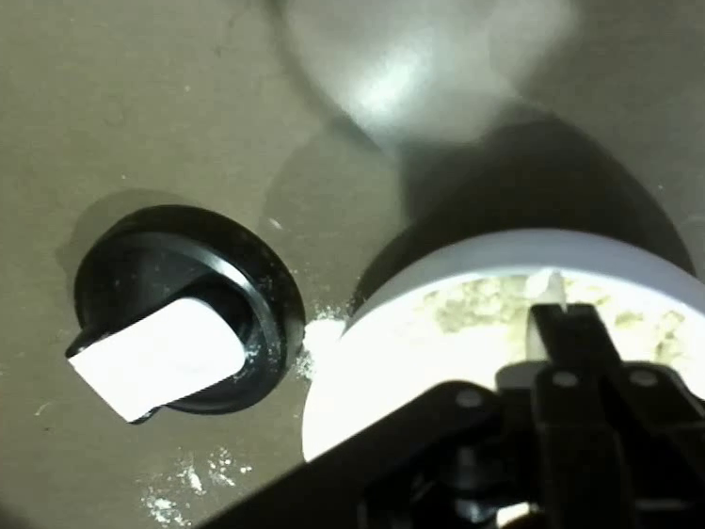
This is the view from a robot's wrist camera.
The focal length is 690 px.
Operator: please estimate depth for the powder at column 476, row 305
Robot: Roughly 20.1 centimeters from the viewpoint.
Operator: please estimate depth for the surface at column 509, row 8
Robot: Roughly 22.0 centimeters from the viewpoint.
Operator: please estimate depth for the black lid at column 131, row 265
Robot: Roughly 28.3 centimeters from the viewpoint.
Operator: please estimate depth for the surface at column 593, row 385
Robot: Roughly 12.1 centimeters from the viewpoint.
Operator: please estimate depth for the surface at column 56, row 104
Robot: Roughly 28.7 centimeters from the viewpoint.
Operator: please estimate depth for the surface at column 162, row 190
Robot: Roughly 29.2 centimeters from the viewpoint.
